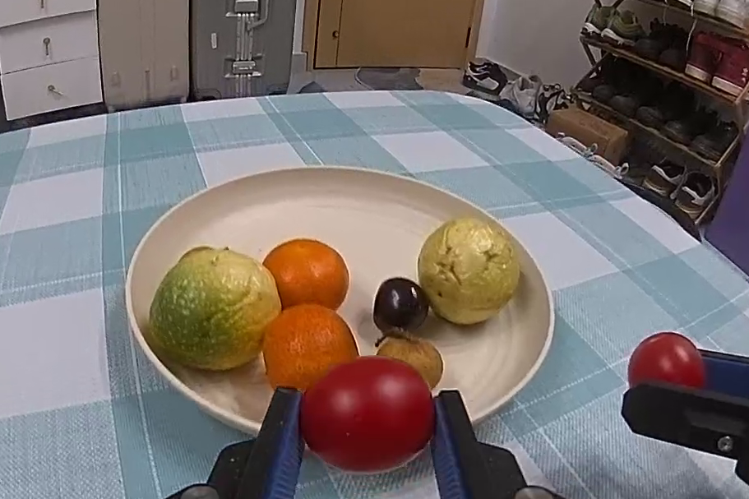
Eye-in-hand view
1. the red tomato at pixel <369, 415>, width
That'd be about 3.1cm.
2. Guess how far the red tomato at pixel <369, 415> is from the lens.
10.6cm from the camera.
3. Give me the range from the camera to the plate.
About 30.6cm from the camera.
